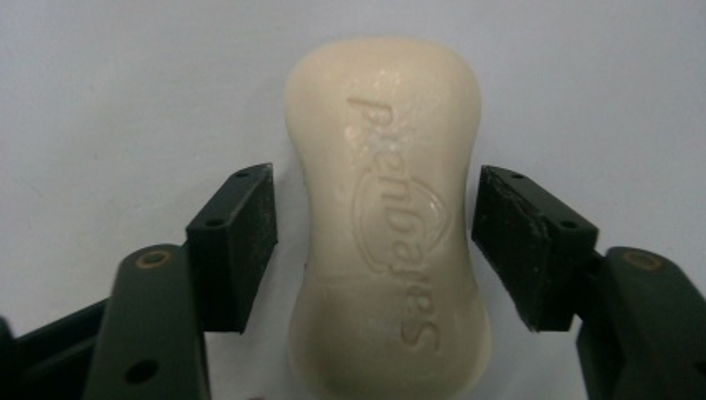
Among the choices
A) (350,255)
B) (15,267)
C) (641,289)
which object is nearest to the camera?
(641,289)

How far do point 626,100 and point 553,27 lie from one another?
0.115ft

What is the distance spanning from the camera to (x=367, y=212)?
8.2 cm

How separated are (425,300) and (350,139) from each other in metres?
0.041

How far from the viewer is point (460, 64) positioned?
0.265ft

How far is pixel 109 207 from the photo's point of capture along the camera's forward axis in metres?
0.109

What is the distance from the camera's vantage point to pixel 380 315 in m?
0.081

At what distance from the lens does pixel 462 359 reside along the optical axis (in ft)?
0.275

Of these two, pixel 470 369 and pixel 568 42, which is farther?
pixel 568 42

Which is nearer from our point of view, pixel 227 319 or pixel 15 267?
pixel 227 319

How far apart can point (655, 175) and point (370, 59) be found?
10.6 cm

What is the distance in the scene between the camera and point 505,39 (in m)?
0.119

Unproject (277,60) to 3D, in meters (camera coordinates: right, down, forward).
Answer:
(-0.024, -0.044, 0.115)

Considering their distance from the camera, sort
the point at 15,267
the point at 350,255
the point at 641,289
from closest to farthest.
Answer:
the point at 641,289
the point at 350,255
the point at 15,267

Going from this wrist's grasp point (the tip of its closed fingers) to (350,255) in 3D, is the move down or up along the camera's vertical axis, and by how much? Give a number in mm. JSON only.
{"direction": "down", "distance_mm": 17}

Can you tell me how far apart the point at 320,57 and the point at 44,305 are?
108mm

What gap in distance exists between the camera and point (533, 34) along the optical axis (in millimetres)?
120

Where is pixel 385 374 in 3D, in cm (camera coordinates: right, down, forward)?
(0.7, 4.0, 8.2)

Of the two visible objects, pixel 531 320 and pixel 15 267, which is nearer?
pixel 531 320

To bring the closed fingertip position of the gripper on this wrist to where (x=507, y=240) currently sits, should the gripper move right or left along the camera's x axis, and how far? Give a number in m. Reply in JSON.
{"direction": "right", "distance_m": 0.031}

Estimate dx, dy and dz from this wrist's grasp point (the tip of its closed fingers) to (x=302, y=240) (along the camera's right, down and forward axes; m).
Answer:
(-0.020, 0.017, 0.004)

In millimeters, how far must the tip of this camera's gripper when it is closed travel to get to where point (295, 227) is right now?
26

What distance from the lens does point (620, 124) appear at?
0.120 meters

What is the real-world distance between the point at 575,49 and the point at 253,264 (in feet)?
0.405

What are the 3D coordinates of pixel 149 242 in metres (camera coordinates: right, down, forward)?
(-0.062, 0.013, 0.109)

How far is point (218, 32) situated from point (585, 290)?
121 millimetres

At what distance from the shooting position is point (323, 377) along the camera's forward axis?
8.5cm
